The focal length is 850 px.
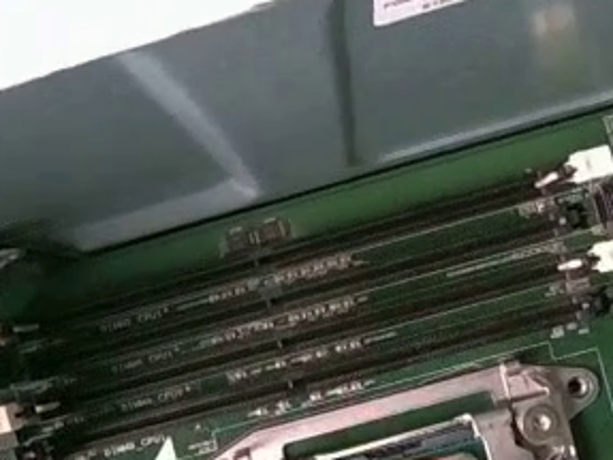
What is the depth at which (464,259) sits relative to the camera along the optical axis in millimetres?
204

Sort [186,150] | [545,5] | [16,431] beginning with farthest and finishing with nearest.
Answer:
[16,431] → [186,150] → [545,5]

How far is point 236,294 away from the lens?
20.9 centimetres

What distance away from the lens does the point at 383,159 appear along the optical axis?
20.5 cm

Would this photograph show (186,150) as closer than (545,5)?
No

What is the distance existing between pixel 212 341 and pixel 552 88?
0.10 meters

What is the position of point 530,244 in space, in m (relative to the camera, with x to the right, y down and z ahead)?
(0.053, 0.004, 0.202)

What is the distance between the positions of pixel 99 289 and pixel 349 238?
0.06 metres

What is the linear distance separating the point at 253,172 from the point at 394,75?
4.9cm

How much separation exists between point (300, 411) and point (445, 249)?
53 mm

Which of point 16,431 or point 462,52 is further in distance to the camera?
point 16,431

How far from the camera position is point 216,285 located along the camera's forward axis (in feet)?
0.69

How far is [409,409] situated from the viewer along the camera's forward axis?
20.3 cm

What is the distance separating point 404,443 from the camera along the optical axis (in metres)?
0.20

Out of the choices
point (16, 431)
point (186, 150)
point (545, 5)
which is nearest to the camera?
point (545, 5)

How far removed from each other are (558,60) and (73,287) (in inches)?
5.00

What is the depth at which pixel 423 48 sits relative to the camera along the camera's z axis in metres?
0.12

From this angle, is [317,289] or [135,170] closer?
[135,170]

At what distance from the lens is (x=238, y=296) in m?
0.21

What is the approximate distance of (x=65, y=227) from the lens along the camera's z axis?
0.20 meters

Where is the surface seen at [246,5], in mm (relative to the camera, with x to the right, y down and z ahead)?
(-4, -16, 64)

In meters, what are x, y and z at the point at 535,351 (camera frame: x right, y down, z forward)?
(0.056, 0.030, 0.203)
